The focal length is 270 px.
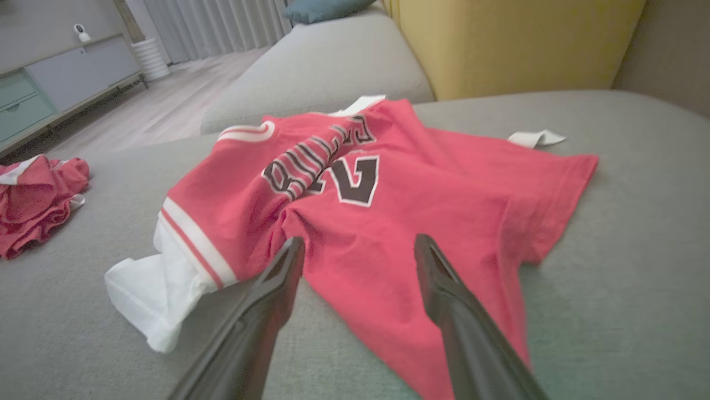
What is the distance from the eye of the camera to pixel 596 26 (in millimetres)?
416

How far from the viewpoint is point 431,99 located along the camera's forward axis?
60.5 cm

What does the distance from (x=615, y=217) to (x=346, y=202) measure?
20.3 cm

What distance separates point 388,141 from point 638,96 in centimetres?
38.0

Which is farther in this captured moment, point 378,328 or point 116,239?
point 116,239

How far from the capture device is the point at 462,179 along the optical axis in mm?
164

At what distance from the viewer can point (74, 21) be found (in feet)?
7.283

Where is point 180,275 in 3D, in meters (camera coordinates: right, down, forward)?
(-0.115, 0.035, 0.178)

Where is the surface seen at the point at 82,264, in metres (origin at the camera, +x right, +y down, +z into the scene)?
(-0.257, 0.039, 0.249)

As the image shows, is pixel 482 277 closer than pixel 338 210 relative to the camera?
Yes

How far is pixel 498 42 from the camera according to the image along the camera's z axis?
44.4cm

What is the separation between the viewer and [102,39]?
6.975ft

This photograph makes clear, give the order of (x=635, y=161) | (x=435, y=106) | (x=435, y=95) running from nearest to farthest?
(x=635, y=161) → (x=435, y=106) → (x=435, y=95)

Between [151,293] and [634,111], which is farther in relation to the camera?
[634,111]

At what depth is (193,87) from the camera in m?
2.288

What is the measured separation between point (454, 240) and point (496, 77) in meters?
0.466

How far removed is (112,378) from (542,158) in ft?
1.225

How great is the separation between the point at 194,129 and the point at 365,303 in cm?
176.8

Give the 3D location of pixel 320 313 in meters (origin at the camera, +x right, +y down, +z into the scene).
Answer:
(-0.022, 0.059, 0.180)

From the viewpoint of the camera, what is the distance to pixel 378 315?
0.519ft

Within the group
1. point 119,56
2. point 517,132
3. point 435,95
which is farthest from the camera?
point 119,56

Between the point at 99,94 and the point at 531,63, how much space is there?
2.970 metres

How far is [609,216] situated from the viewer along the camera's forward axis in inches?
7.77
